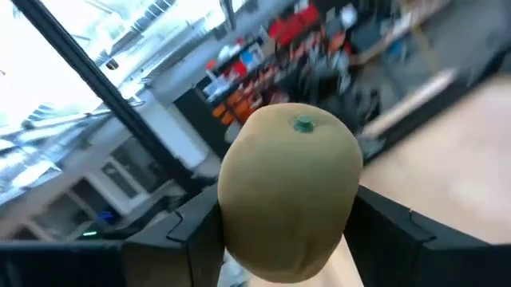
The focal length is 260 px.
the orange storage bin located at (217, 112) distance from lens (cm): 272.1
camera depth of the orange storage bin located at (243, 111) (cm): 253.1
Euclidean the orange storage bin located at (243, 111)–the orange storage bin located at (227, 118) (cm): 24.0
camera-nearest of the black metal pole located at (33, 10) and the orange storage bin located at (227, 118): black metal pole
